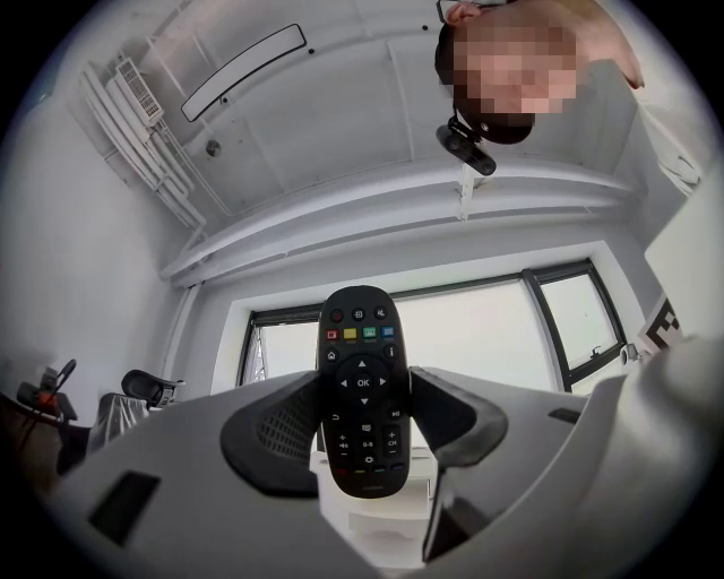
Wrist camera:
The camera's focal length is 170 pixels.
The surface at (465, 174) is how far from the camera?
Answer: 0.69 m
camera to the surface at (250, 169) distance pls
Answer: 1.63 m
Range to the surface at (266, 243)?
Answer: 1.09 m
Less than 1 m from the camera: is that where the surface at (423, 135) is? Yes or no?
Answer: No
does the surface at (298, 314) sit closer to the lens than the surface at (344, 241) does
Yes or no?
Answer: No
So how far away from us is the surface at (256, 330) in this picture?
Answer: 1.55 m
